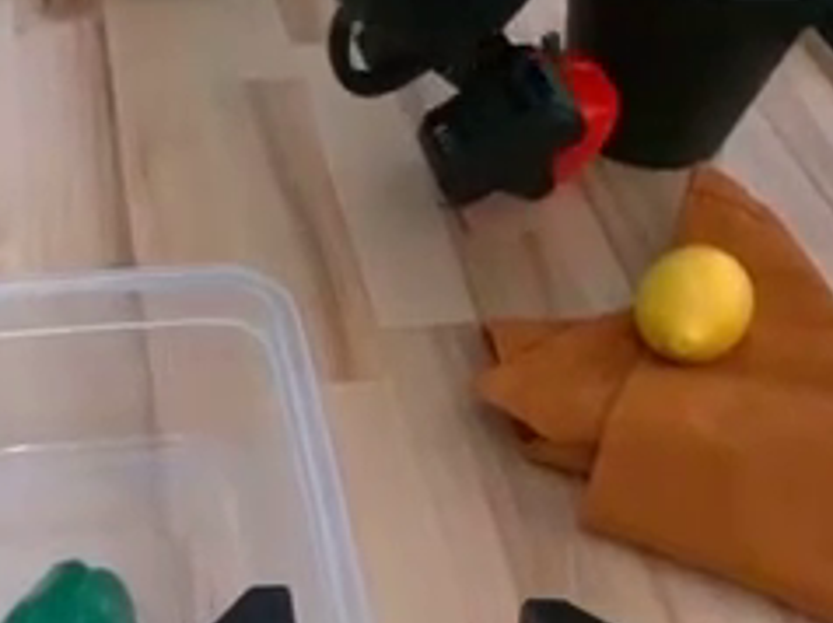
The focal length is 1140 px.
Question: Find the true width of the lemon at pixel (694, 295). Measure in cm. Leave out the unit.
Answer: 4.4

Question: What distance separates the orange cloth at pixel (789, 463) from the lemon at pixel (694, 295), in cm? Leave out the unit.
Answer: 8.0

